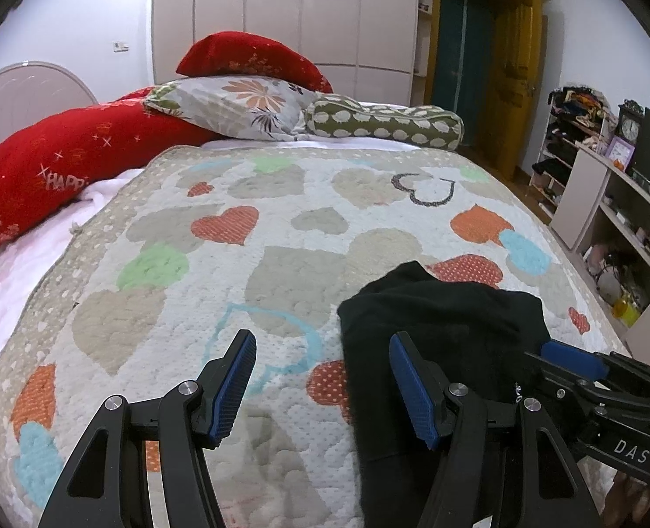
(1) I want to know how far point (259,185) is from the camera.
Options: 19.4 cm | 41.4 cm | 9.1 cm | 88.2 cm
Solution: 41.4 cm
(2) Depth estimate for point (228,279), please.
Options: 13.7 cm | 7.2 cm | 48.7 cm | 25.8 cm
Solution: 25.8 cm
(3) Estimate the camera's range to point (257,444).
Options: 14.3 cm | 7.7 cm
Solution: 14.3 cm
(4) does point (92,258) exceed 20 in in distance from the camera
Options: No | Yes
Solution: No
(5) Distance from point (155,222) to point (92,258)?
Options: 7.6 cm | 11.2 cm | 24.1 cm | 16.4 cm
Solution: 11.2 cm
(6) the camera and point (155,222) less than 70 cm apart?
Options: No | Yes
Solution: Yes
